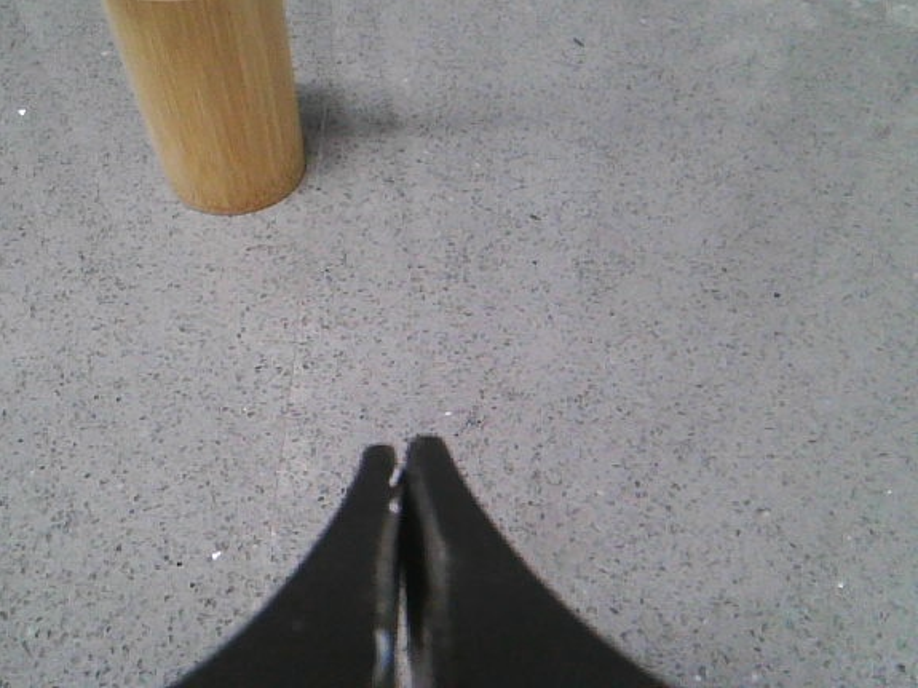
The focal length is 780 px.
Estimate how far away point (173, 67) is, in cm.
36.1
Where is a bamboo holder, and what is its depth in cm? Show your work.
Position in the image: (203, 45)
Edge pixels: (133, 90), (286, 36)
Span in pixels = sqrt((286 - 133)**2 + (90 - 36)**2) = 162 px
Physical span ~ 7.9 cm
Depth = focal length * physical span / span in pixels = 780 * 7.9 / 162 = 38.0 cm
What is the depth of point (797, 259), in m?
0.406
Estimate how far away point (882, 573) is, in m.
0.300
